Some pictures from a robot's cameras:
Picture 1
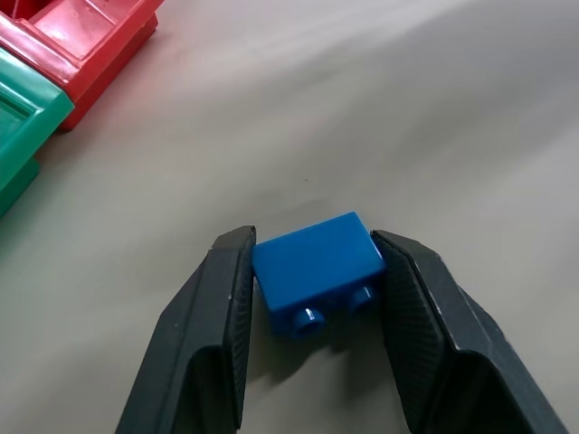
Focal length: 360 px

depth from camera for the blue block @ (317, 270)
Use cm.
8.9 cm
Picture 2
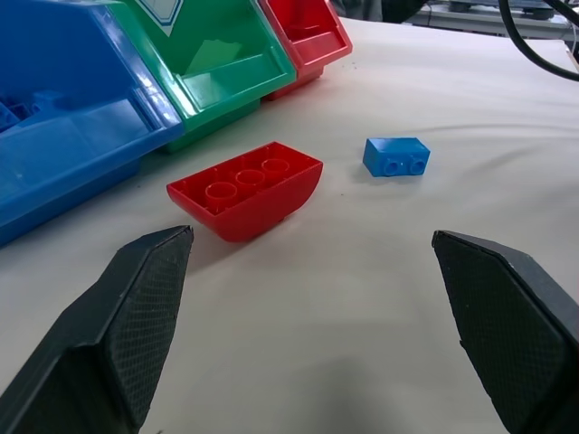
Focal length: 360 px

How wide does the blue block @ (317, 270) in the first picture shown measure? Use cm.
3.1 cm
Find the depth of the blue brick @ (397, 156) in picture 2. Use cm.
20.4 cm
